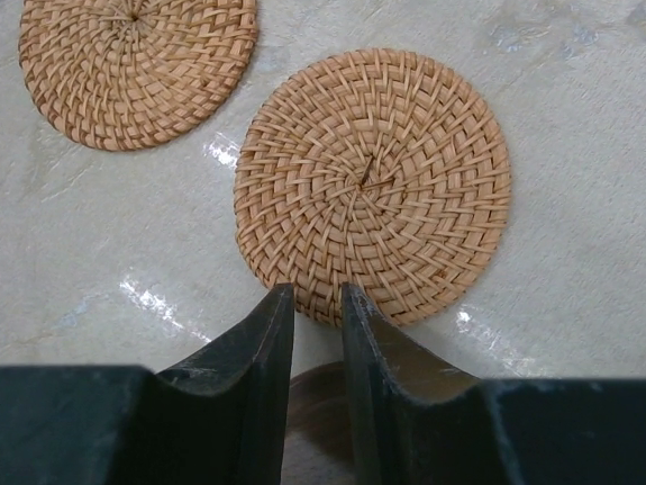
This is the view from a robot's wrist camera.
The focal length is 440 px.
Query: What's the as-the-crow-flies distance from point (569, 123) to point (636, 60) (cm)?
Result: 2.9 cm
Query: What depth does the camera see point (174, 247) at (cm)?
Result: 17.3 cm
Query: Give me the depth of point (636, 60). (in cm)
Result: 14.6 cm
Query: Distance from camera to point (314, 48): does it exceed 10 cm?
Result: yes
Query: Is point (569, 123) less than 7.7 cm out from the lens?
Result: no
Query: What's the z-distance of point (407, 259) from the camera (cm)?
Result: 15.1 cm
Query: Please tell me the depth of point (583, 180) as seen from the camera. (in cm)
Result: 14.6 cm
